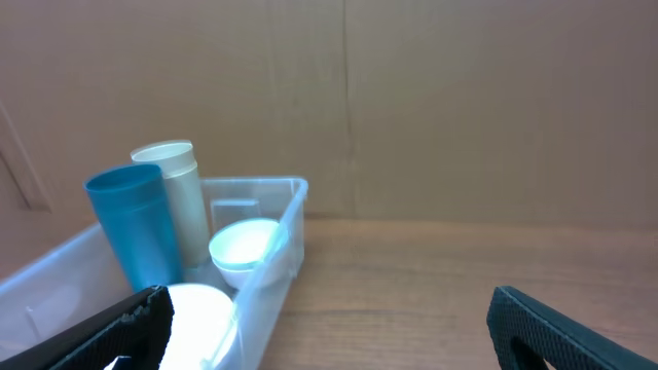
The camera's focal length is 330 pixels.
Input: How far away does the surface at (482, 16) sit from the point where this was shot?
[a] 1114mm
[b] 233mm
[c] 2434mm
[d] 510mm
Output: [d]
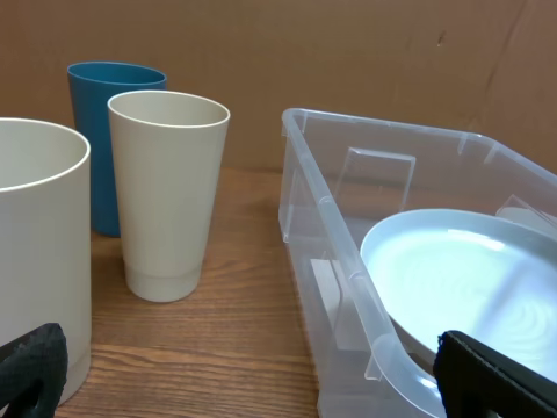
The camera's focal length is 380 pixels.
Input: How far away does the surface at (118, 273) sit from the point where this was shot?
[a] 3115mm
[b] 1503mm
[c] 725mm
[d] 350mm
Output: [d]
